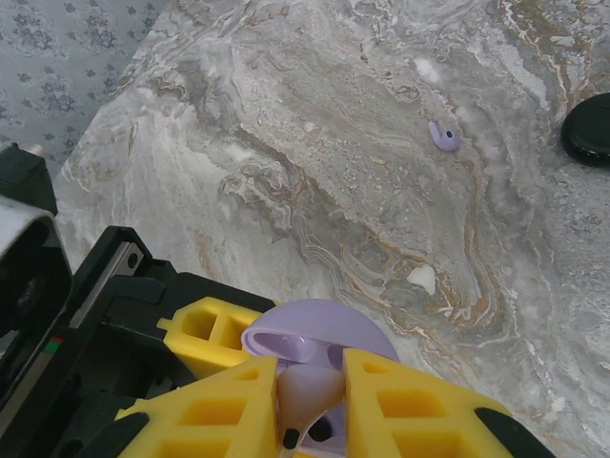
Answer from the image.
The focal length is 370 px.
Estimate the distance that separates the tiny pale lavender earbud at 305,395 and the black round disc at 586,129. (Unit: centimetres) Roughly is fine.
Estimated: 25 cm.

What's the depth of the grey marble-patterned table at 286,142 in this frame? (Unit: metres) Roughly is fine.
The grey marble-patterned table at 286,142 sits about 0.36 m away.

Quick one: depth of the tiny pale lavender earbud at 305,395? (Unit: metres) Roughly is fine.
0.08 m.

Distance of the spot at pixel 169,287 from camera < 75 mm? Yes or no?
No.

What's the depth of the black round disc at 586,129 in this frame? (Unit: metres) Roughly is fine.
Depth: 0.23 m.

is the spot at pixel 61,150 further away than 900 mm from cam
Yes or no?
No.

